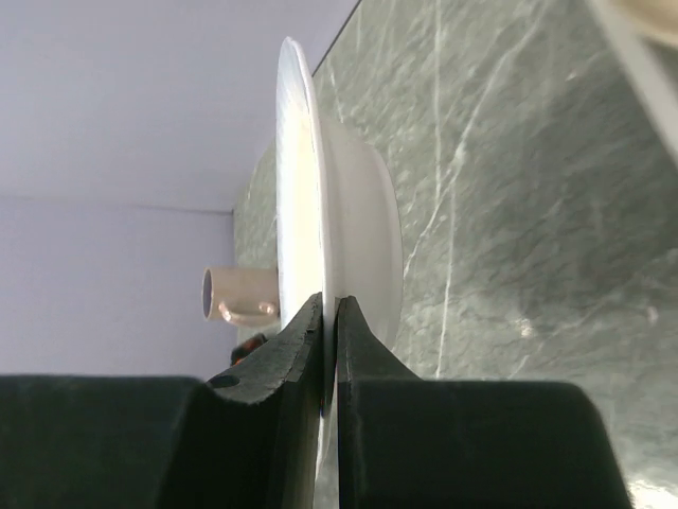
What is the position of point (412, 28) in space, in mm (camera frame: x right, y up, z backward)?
(66, 225, -415)

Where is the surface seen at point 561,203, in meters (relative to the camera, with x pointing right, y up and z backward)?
(0.137, 0.031, -0.264)

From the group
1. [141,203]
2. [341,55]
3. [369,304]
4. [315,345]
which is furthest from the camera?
[141,203]

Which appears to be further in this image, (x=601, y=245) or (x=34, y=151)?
(x=34, y=151)

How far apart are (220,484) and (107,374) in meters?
0.94

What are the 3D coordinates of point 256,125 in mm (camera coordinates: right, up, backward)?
(-165, 232, -759)

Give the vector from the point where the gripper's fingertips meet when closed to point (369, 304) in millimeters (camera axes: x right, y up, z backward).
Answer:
(14, -1, -9)

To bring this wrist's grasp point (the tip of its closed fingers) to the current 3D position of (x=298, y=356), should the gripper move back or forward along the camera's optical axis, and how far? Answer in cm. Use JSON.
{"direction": "back", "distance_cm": 6.1}

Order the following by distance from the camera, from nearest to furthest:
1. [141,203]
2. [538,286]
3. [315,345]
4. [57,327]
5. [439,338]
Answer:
1. [315,345]
2. [538,286]
3. [439,338]
4. [57,327]
5. [141,203]

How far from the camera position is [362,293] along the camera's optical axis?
0.15 meters

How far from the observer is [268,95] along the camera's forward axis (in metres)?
0.69

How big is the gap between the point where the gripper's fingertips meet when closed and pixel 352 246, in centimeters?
2.2

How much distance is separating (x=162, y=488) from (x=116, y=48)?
0.67m

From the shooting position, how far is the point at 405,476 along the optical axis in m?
0.03

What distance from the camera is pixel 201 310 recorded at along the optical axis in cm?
95.1

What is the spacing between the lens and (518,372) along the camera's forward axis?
28.5cm

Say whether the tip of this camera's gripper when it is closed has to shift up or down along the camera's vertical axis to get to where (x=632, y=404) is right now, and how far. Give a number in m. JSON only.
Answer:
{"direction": "down", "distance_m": 0.063}

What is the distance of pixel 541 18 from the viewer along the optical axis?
28.3 cm

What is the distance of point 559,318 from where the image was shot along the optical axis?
0.26 metres

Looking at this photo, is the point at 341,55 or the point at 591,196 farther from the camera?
the point at 341,55

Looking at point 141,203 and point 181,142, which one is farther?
point 141,203

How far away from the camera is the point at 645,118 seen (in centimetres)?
22.3

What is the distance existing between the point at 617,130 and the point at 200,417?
0.28 metres

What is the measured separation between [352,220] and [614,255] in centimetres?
17.1

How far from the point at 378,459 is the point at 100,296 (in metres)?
0.99

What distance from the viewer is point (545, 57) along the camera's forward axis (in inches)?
11.01

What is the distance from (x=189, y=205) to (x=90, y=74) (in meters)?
0.43
